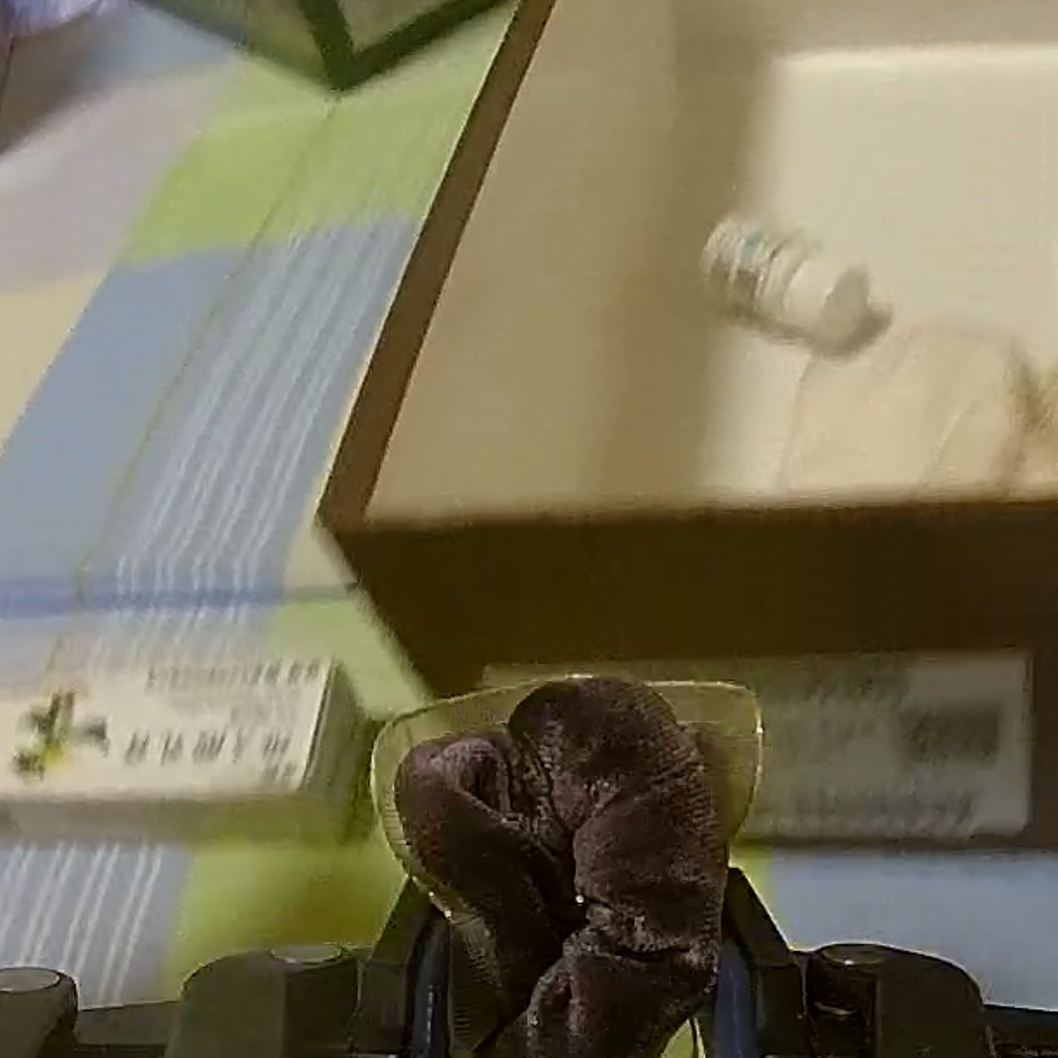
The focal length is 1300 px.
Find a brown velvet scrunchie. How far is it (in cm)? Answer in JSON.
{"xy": [564, 832], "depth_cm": 12.5}
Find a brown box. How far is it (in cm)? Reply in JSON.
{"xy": [872, 21], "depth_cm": 46.4}
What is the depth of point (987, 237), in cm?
39.8
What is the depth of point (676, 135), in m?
0.46
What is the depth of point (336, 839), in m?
0.32
